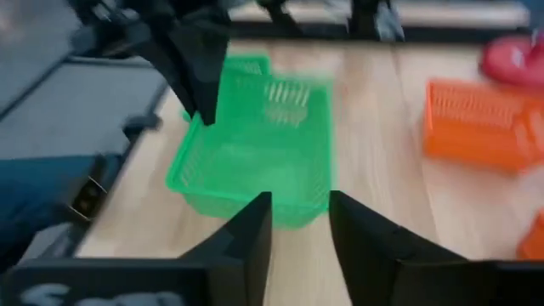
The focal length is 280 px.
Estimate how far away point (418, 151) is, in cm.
38.8
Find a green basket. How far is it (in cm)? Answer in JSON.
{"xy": [263, 151], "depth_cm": 27.6}
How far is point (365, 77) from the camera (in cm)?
49.9
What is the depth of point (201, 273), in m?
0.035
